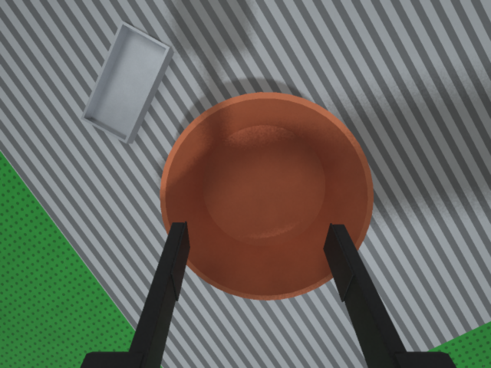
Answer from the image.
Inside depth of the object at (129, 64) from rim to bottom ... 0.008 m
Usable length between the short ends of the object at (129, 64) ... 0.072 m
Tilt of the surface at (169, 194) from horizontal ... 79 deg
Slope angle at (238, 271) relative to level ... 78 deg
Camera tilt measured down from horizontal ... 80 deg
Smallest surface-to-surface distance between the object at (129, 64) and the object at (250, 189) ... 0.053 m
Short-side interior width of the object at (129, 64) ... 0.034 m
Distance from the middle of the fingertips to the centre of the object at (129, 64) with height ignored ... 0.132 m
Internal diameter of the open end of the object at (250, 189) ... 0.117 m
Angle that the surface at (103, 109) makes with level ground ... 0 deg
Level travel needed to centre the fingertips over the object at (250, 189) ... 0.013 m
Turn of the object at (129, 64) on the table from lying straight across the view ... 61 deg
